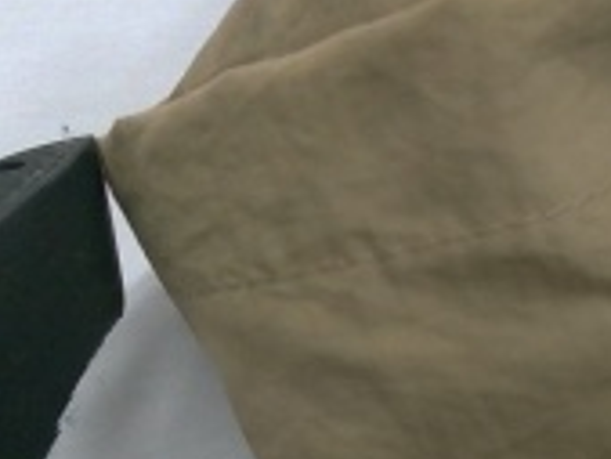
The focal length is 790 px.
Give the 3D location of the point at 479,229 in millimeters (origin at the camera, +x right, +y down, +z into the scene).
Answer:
(18, 0, 77)

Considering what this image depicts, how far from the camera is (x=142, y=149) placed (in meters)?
0.089

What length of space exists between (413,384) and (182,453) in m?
0.048

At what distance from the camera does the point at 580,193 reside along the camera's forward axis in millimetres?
75

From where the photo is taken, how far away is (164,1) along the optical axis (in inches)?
5.60

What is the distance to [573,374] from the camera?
77mm

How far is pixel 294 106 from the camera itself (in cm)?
8.1

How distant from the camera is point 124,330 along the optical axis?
12.1cm

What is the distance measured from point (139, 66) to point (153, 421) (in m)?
0.059

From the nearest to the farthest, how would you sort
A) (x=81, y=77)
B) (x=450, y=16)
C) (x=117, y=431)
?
1. (x=450, y=16)
2. (x=117, y=431)
3. (x=81, y=77)

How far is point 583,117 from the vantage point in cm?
7.6

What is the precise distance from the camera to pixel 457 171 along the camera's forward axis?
7.7cm

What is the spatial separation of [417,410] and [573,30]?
0.041 m

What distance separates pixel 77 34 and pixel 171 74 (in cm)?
1.7

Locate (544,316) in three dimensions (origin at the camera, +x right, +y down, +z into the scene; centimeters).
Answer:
(2.4, 0.9, 7.7)

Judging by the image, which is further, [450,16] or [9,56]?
[9,56]

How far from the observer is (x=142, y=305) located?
0.385ft

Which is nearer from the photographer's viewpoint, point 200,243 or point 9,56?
point 200,243

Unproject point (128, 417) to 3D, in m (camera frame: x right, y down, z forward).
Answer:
(-0.025, 0.027, 0.117)

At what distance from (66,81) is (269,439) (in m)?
0.077

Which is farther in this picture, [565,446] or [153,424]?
[153,424]

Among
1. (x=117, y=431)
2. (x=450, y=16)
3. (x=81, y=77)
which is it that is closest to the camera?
(x=450, y=16)
